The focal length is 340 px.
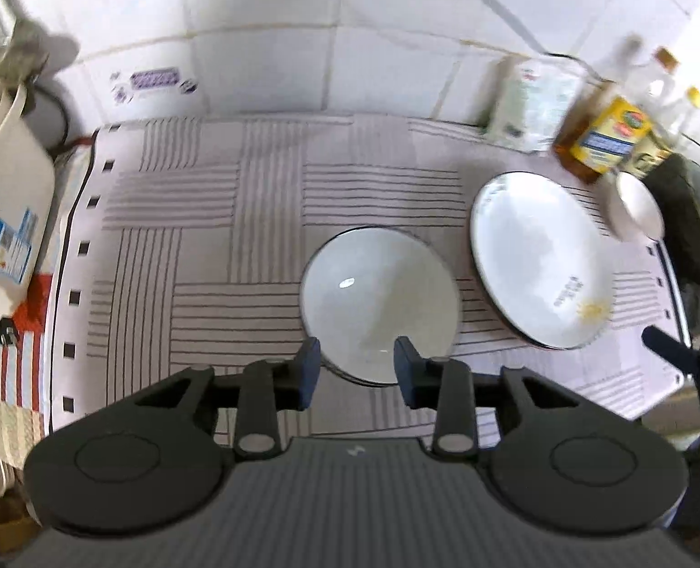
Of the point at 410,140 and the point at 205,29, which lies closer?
the point at 205,29

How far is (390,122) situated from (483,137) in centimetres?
14.0

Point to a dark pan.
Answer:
(682,222)

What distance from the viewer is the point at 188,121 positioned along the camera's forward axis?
357 millimetres

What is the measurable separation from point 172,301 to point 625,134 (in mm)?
594

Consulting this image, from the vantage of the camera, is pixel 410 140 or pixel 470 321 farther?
pixel 410 140

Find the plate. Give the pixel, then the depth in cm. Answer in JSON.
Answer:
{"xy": [538, 257], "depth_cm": 35.7}

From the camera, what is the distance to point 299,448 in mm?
60

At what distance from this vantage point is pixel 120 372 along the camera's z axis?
266mm

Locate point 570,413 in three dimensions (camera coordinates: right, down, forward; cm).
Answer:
(5.1, 3.1, 6.3)

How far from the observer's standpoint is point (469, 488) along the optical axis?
0.048 m

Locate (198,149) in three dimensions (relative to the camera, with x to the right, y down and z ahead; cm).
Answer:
(-17.9, -15.6, 35.0)

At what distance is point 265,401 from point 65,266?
0.370 m

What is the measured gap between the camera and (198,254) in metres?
0.314

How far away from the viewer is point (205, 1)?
0.224m

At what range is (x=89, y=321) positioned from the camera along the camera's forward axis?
0.902ft

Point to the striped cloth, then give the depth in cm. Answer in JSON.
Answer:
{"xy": [204, 257], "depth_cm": 31.4}

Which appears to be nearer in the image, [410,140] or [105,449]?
[105,449]

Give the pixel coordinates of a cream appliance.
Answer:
(13, 212)

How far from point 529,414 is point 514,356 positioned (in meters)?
0.293

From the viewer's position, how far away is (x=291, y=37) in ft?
0.949
